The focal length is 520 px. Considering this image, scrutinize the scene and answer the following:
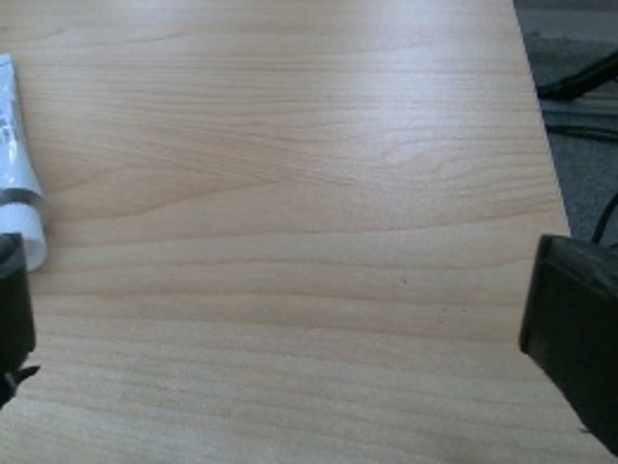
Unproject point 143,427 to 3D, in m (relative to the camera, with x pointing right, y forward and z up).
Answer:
(-0.038, 0.116, -0.045)

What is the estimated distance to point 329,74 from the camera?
8.36 inches

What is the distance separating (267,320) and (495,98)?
126 mm

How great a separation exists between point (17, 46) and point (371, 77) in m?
0.172

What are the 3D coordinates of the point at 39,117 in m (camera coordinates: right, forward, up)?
(-0.109, 0.195, 0.046)

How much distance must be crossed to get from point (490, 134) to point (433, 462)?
116 millimetres

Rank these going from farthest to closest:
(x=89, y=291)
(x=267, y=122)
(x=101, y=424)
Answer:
(x=267, y=122)
(x=89, y=291)
(x=101, y=424)

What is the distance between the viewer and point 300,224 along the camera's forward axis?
0.159 metres

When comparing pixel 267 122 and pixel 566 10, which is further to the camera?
pixel 566 10

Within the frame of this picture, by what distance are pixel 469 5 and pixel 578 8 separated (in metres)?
1.673

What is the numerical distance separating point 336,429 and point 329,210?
67 mm

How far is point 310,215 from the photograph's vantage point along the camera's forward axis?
161mm

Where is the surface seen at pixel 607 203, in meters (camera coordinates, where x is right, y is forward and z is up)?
(0.619, 1.181, 0.061)

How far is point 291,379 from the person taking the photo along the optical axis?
125mm

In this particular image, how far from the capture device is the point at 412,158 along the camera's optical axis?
17.8cm

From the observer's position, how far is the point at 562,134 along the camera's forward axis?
1.331 metres

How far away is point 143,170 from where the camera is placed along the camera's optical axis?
0.572 feet

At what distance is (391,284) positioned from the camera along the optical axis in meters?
0.145

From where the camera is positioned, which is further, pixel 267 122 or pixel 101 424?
pixel 267 122

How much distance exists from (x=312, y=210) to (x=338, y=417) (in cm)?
6.5

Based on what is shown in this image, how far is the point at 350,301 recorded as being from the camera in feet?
0.460

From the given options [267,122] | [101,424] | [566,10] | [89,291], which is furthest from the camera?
[566,10]

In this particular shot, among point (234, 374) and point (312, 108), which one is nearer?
point (234, 374)
